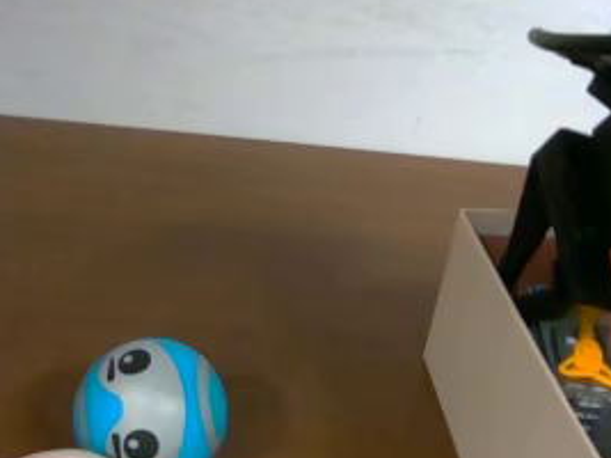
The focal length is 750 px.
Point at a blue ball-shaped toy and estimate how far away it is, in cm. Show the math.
Position in the image: (149, 415)
Opposite edges: (91, 366), (216, 452)
Size in the image = √((216 - 91)² + (452 - 366)²) = 152 px
Actual size ≈ 5.7 cm
Distance from the camera = focal length × actual size / size in the image = 750 × 5.7 / 152 = 28.1 cm
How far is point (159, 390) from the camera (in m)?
0.274
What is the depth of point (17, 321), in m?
0.379
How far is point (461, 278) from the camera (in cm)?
36.0
